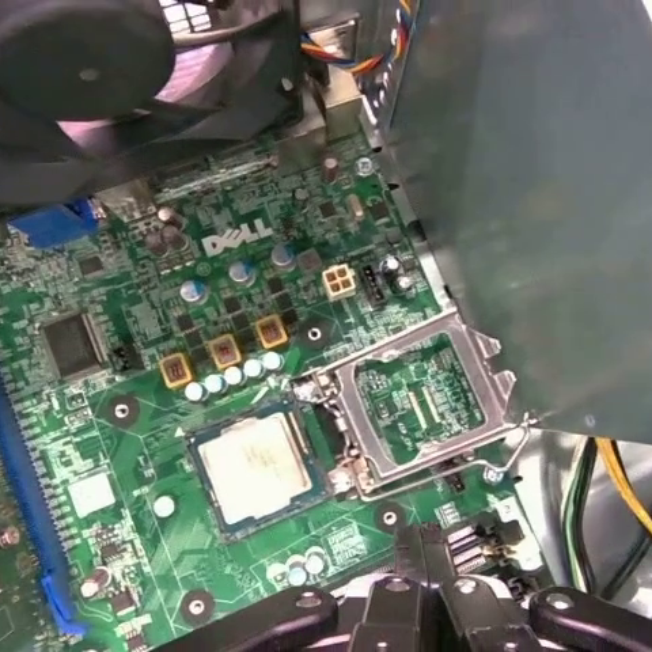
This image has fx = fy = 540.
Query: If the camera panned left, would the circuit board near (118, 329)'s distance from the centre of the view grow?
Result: No
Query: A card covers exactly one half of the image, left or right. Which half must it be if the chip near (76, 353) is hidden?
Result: Left
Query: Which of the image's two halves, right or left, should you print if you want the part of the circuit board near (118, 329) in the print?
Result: Left
